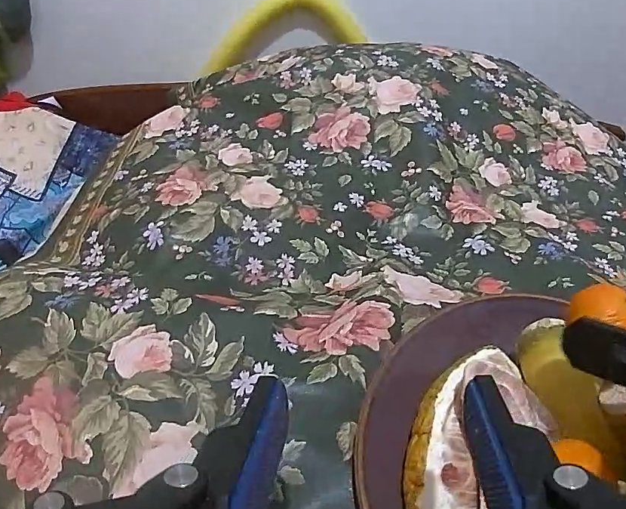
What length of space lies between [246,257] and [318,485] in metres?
0.195

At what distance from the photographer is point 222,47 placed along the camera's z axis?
1.263 meters

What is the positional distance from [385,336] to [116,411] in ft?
0.456

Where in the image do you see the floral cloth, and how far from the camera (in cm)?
(301,205), 38.4 cm

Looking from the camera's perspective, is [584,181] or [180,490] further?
[584,181]

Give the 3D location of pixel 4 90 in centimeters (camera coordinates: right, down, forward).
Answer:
(-109.8, -56.9, 128.7)

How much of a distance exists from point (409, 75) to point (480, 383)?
452 mm

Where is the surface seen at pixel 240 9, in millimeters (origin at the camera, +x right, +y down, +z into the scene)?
(-228, -705, 1205)

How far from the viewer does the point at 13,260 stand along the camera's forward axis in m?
0.532

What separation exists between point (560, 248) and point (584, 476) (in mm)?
311

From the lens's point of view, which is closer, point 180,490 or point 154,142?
point 180,490

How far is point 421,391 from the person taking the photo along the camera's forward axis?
0.194 m

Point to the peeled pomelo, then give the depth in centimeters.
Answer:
[452,463], 15.9 centimeters

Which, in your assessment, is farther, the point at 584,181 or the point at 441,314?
the point at 584,181

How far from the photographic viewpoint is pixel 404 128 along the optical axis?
0.447 meters

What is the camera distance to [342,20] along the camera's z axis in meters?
1.212

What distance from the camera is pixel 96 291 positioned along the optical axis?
0.252 m

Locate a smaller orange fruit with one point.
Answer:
[577,455]

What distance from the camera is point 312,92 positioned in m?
0.491

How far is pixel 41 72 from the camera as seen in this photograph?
128.2cm
